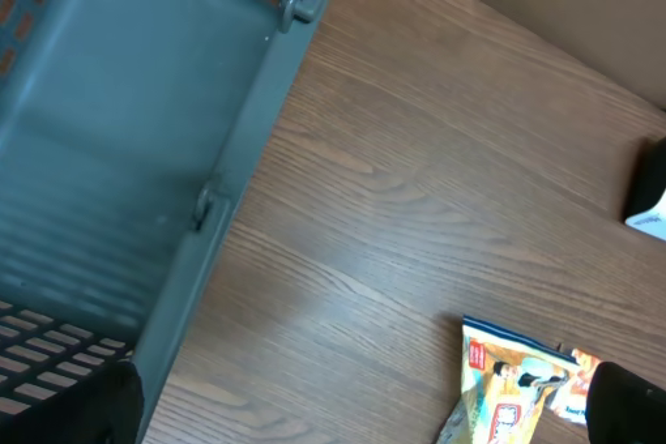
Q: What's the along-axis gap between the gripper tips and the grey basket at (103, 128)? Reply in plain English.
A: 364 millimetres from the fingertips.
Q: Lateral offset direction of the grey basket relative to the TCP: left or right? Reply in plain English.
A: Confirmed: left.
